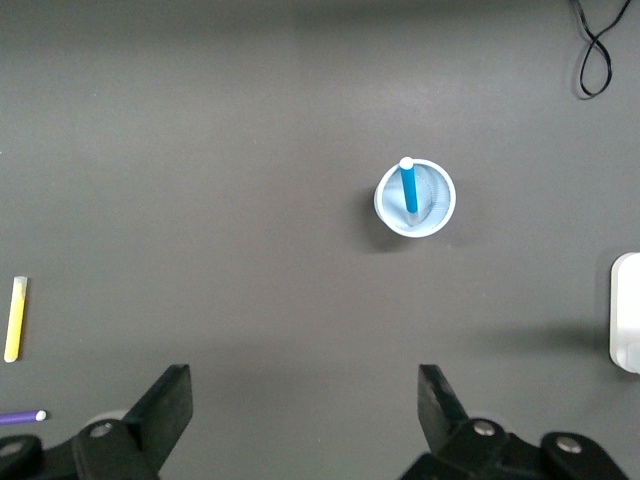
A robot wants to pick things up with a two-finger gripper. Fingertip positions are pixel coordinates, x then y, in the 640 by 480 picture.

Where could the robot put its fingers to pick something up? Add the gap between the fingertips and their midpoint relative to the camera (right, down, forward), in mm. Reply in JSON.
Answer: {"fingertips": [[374, 186], [451, 174]], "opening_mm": 90, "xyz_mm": [106, -71, 453]}

